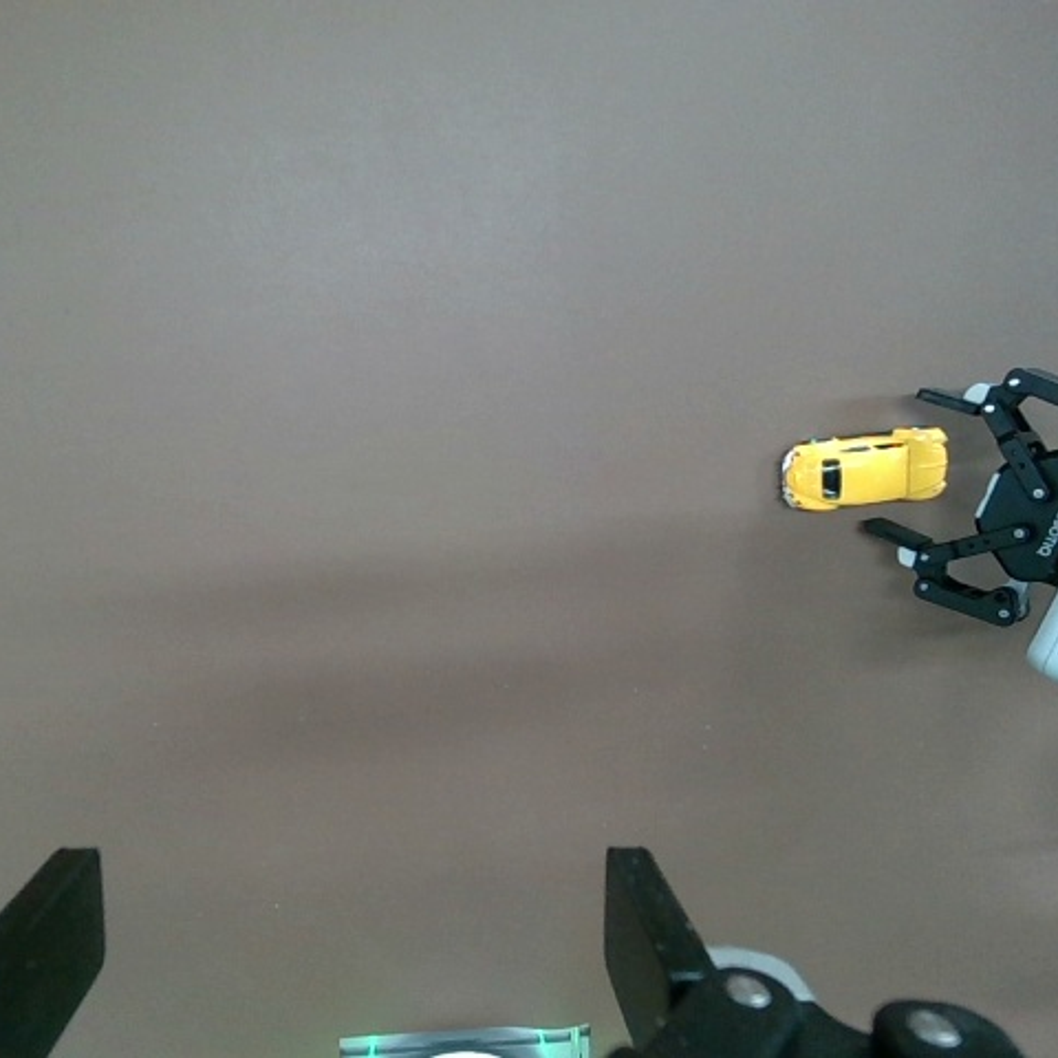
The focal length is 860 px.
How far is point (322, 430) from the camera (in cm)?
56.4
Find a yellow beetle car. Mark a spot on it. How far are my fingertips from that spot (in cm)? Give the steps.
Where the fingertips would meet: at (356, 861), depth ≈ 16.4 cm
Yellow beetle car: at (900, 463), depth ≈ 54.6 cm
Ahead = object depth - fingertip depth = 54.6 - 16.4 = 38.2 cm
Right of the fingertips ≈ 32.6 cm
Down from the fingertips ≈ -11.0 cm
Distance = √(ahead² + right² + down²) = √(38.2² + 32.6² + (-11.0)²) = 51.4 cm
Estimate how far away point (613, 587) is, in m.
0.589
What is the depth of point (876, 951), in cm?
65.0
